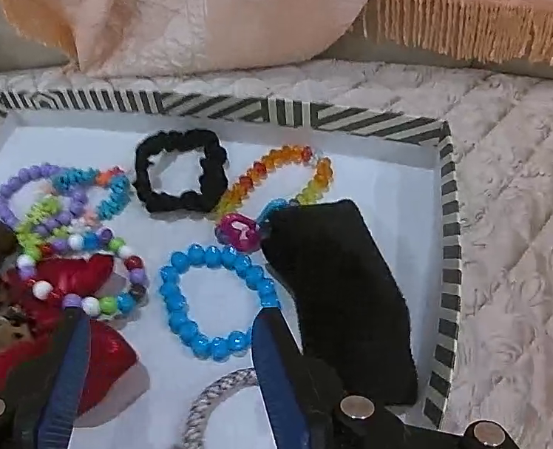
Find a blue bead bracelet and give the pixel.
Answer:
(212, 297)

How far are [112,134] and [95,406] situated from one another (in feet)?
0.634

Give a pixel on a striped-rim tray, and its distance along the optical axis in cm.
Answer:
[449, 211], 21.9 cm

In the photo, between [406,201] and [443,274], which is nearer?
[443,274]

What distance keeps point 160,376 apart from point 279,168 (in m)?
0.140

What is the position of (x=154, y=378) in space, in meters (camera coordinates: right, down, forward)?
(-0.055, 0.074, 0.204)

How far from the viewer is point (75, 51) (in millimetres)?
380

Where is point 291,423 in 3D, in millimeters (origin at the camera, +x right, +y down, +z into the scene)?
(5, 40, 86)

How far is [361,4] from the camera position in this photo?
28.0 cm

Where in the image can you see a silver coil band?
[233,427]

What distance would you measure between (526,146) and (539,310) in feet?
0.386

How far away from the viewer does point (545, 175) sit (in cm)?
26.0

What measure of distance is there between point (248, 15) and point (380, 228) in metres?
0.178

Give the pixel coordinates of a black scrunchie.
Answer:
(181, 171)

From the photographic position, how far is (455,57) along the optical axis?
300 mm

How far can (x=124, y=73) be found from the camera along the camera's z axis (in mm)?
360

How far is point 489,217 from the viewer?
0.813ft

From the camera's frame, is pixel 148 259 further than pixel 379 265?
Yes

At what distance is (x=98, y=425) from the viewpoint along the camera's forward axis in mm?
190

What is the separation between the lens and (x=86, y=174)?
274mm

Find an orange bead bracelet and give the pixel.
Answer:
(271,163)

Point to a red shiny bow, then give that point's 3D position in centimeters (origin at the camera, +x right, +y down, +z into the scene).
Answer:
(107, 362), at (-7.5, 6.4, 19.3)

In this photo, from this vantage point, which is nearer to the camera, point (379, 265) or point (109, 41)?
point (379, 265)
